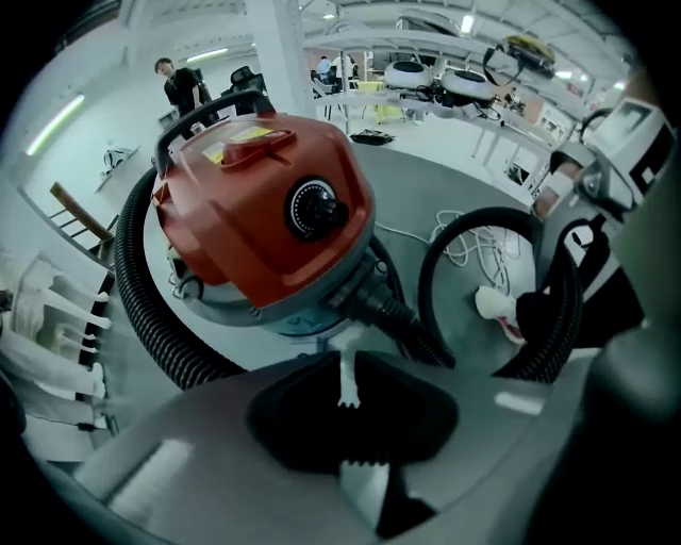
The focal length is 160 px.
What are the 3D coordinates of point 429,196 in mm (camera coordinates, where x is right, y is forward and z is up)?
(395, 671, 358)

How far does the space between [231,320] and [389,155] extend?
1.141 meters

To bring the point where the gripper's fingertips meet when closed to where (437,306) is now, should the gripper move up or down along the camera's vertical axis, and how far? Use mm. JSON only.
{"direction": "down", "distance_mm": 52}

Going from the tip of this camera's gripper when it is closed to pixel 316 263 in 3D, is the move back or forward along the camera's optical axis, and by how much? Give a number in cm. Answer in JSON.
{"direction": "forward", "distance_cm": 2.4}

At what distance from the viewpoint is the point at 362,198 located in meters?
0.147

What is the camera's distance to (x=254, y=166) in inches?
3.70

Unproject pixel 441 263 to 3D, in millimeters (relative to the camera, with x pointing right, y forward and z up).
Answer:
(329, 510, 28)

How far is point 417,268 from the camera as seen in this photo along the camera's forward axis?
0.507 meters

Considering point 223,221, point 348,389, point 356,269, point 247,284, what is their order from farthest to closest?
1. point 348,389
2. point 356,269
3. point 247,284
4. point 223,221

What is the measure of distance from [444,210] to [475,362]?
0.609m

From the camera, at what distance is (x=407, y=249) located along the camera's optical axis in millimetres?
542

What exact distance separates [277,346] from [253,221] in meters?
0.436

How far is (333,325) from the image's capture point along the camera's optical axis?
353 mm

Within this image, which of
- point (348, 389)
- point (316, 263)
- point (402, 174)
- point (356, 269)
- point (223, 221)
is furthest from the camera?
point (402, 174)

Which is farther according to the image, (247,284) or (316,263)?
(316,263)

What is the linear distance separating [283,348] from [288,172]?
0.455m

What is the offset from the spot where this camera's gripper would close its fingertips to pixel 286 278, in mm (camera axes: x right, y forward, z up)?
(-56, 15, 48)

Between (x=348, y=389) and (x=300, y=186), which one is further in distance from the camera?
(x=348, y=389)

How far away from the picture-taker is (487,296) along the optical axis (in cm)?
42.3

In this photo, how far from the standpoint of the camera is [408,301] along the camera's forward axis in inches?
18.06

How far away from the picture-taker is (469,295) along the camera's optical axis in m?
0.453

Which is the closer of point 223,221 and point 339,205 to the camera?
point 223,221

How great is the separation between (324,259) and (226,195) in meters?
0.086

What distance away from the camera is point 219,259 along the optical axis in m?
0.091

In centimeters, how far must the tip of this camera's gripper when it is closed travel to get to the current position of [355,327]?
34.3

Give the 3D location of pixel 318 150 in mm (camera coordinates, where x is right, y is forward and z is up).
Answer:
(-20, 102, 90)

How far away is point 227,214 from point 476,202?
0.986 metres
